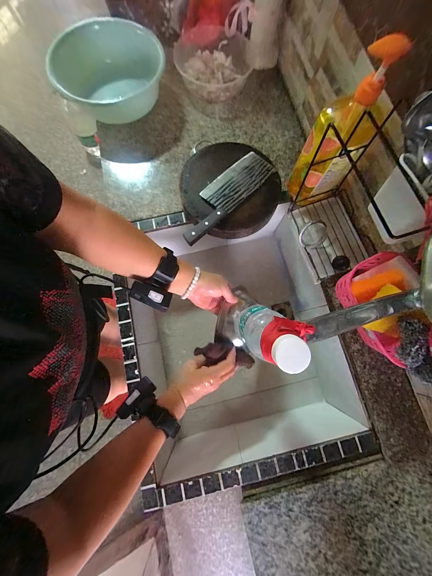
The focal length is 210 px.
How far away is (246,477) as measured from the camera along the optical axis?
44.6cm

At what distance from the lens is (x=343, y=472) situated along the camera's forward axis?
450 millimetres

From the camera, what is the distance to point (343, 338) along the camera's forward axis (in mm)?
486

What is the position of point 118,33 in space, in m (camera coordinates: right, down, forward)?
(-0.260, -0.679, 0.566)

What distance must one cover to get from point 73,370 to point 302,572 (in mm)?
591

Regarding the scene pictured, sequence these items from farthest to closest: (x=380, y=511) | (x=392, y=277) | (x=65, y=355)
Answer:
(x=380, y=511) → (x=392, y=277) → (x=65, y=355)

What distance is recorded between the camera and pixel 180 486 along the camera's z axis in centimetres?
44.4

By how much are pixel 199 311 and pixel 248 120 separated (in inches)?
23.40

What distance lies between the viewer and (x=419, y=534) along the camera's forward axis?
423mm

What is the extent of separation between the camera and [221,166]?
53.7 cm

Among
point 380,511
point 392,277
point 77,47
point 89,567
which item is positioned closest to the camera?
point 392,277

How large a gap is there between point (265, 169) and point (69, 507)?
70.4 cm

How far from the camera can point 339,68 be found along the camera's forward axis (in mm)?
455

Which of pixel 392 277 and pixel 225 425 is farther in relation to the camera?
pixel 225 425

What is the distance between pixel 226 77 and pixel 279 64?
161mm

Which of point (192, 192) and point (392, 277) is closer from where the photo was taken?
point (392, 277)

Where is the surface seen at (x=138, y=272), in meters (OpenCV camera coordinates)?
(-0.132, -0.027, 0.362)

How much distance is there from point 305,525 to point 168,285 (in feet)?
1.80

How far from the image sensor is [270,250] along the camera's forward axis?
2.327ft

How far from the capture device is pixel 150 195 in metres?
0.58

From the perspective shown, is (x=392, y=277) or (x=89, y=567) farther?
(x=89, y=567)

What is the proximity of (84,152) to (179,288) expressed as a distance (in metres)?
1.56

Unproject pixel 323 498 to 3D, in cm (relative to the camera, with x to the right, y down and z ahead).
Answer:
(21.9, 43.0, 43.4)
